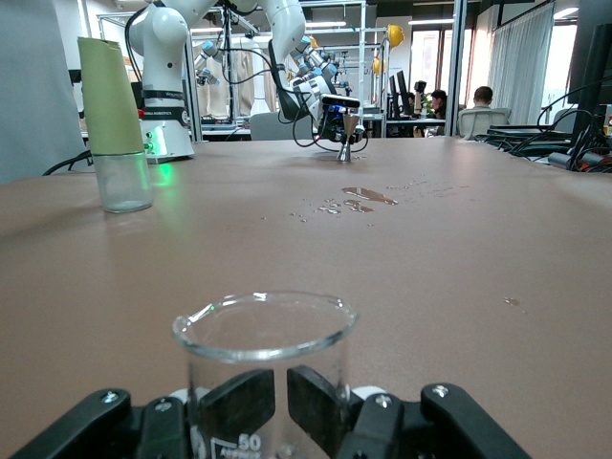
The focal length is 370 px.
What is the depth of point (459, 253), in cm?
36.7
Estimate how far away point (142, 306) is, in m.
0.283
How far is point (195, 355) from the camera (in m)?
0.100
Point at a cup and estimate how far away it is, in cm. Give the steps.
Pixel: (271, 391)
Edge pixels: (188, 375), (346, 375)
Apparent size = 346 − 188 = 158 px
Actual size ≈ 4.5 cm
Distance from the camera = focal length × actual size / apparent size = 370 × 4.5 / 158 = 10.5 cm
